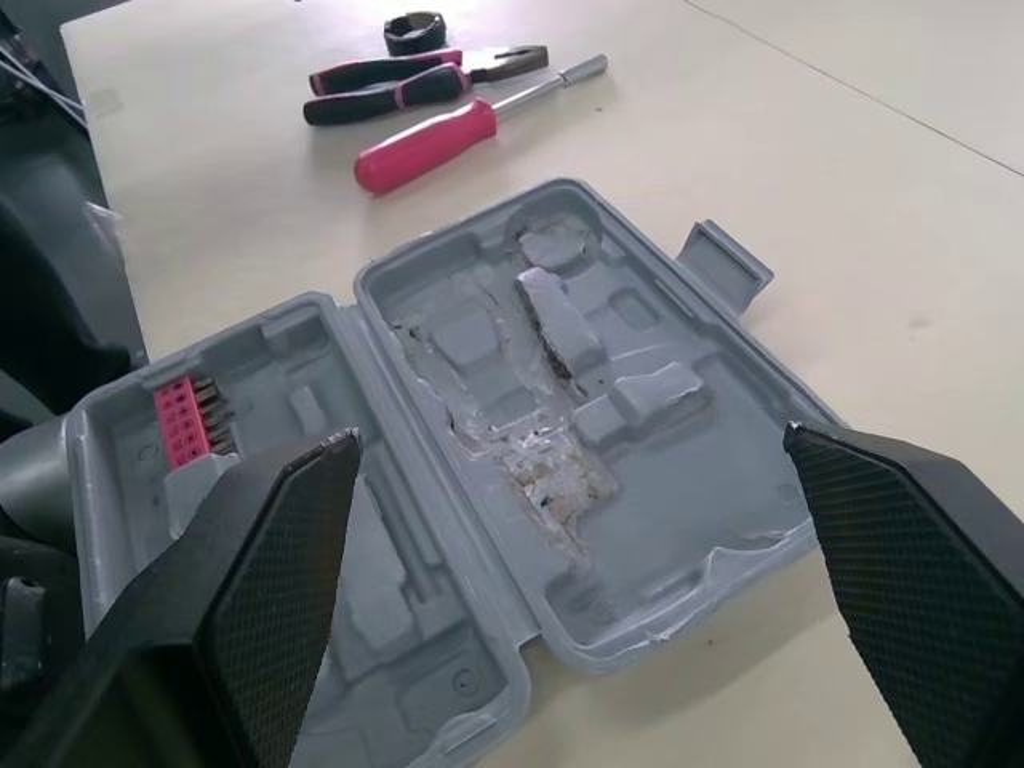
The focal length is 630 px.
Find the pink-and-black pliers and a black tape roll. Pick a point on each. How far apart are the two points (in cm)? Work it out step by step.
Pink-and-black pliers: pixel (368, 88), depth ≈ 40.3 cm
Black tape roll: pixel (413, 32), depth ≈ 43.6 cm
Difference across the image ≈ 5.9 cm
Depth difference = 43.6 - 40.3 = 3.3 cm
Straight-line distance = √(difference across the image² + depth difference²) = √(5.9² + 3.3²) = 6.8 cm
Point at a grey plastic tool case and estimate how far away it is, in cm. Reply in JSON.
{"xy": [567, 407], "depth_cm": 24.4}
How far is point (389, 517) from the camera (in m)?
0.215
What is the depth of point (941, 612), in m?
0.066
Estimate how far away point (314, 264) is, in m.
0.323
